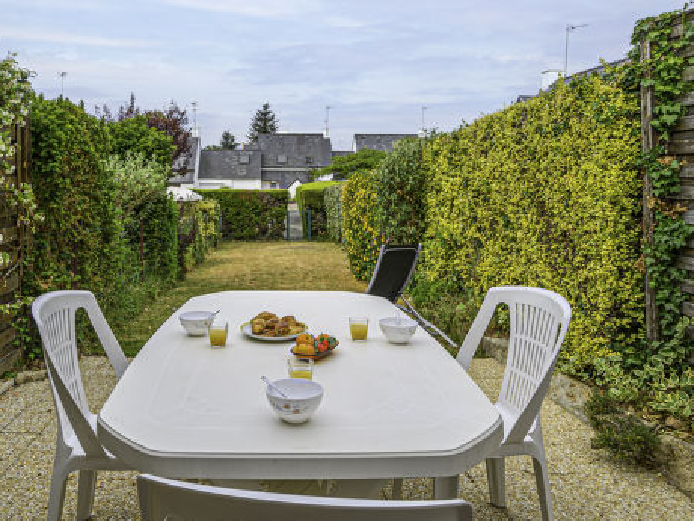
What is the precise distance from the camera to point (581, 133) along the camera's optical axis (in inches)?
161

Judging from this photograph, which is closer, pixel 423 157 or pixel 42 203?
pixel 42 203

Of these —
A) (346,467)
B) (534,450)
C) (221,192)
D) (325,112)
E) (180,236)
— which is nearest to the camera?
(346,467)

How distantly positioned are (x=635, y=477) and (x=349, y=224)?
7009 millimetres

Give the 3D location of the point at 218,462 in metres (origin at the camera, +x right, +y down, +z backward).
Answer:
(-0.33, 0.50, -1.39)

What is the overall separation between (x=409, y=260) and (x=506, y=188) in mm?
1430

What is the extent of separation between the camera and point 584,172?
4.05 m

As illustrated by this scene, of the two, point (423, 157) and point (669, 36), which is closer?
point (669, 36)

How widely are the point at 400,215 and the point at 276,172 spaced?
110 ft

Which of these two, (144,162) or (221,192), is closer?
(144,162)

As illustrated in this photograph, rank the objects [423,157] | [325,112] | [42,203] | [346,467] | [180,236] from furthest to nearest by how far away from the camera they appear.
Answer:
[325,112] → [180,236] → [423,157] → [42,203] → [346,467]

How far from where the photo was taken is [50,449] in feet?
9.81

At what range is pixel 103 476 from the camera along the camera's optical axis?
2.78 m

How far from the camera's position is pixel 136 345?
501cm

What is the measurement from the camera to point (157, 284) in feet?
25.2

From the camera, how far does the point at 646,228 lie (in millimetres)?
3746

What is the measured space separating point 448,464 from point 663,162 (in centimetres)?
287

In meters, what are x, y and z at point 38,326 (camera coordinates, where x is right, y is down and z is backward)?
(-1.15, 0.25, -1.90)

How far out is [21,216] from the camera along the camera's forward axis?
148 inches

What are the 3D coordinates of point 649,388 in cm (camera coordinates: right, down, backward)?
(184, 76, -375)

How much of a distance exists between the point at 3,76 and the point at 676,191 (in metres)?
4.33

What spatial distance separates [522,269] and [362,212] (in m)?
4.09

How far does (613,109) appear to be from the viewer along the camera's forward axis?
12.3 ft
